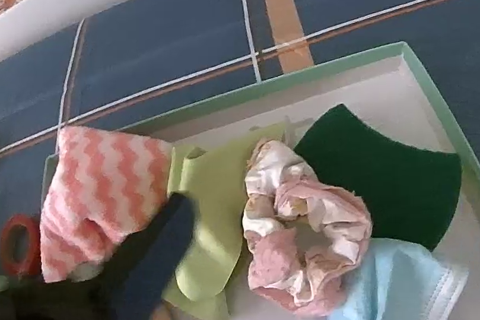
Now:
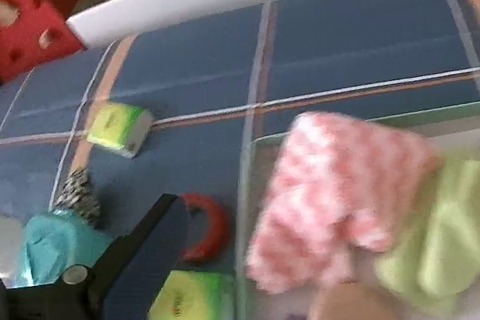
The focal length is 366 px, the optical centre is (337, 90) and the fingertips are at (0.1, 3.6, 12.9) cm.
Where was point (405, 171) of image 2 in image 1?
[132, 175]
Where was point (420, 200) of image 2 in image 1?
[161, 202]
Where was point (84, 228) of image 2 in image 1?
out of view
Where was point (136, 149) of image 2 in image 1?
out of view
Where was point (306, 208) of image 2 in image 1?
[54, 217]
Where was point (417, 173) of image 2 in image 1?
[148, 175]
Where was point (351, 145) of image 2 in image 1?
[78, 156]
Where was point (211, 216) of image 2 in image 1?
[31, 233]
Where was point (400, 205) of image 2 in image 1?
[139, 208]
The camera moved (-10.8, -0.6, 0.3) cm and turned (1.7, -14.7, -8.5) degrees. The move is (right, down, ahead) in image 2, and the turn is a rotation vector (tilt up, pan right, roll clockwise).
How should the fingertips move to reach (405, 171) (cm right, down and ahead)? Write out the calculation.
Match in image 1: (132, 175)
Lens distortion: too large to triangulate
Estimated depth ≈ 19.2 cm
Right of the camera ≈ 3.7 cm
Down from the camera ≈ 4.4 cm
Offset = (right, down, depth) - fingertips = (3.7, 4.4, 19.2) - (0.1, 3.6, 12.9) = (3.6, 0.8, 6.3) cm
Between the fingers? no
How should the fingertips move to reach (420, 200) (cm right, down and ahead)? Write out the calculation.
Match in image 1: (161, 202)
Lens distortion: too large to triangulate
Estimated depth ≈ 20.2 cm
Right of the camera ≈ 4.8 cm
Down from the camera ≈ 6.4 cm
Offset = (right, down, depth) - fingertips = (4.8, 6.4, 20.2) - (0.1, 3.6, 12.9) = (4.7, 2.8, 7.3) cm
Between the fingers? no
